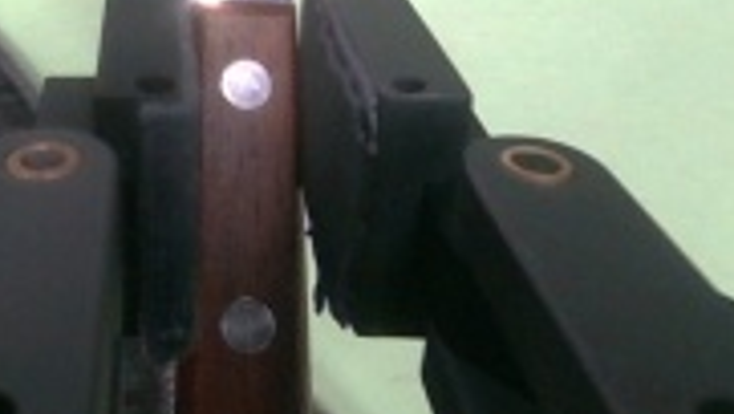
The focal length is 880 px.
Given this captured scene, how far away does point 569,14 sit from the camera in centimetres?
19.9

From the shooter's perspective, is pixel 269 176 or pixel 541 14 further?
pixel 541 14

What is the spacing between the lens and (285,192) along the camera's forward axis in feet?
0.33

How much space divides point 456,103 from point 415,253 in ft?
0.05

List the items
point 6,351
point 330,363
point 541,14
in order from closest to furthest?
point 6,351 → point 330,363 → point 541,14

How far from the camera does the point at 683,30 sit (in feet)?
0.68

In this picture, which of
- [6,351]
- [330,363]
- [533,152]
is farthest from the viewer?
[330,363]

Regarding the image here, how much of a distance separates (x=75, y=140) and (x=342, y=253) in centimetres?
2.9

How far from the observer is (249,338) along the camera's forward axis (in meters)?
0.10

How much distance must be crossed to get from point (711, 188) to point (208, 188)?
13.8 centimetres

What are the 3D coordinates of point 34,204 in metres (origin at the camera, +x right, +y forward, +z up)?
(-0.028, 0.070, 0.000)

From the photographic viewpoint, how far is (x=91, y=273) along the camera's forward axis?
0.06 metres

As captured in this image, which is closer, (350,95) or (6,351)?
(6,351)

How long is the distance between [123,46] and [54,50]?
0.265ft

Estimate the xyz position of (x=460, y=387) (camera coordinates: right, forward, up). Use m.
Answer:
(0.008, 0.087, -0.016)

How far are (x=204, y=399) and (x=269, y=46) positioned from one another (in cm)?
4.1

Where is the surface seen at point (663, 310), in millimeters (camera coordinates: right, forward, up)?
(20, 69, -7)

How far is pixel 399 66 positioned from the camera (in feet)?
0.29

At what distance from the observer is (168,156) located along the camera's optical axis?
0.269 ft

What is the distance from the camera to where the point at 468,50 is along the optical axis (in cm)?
19.0

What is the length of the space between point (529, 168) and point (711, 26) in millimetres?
143

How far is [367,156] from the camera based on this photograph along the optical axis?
0.277 ft
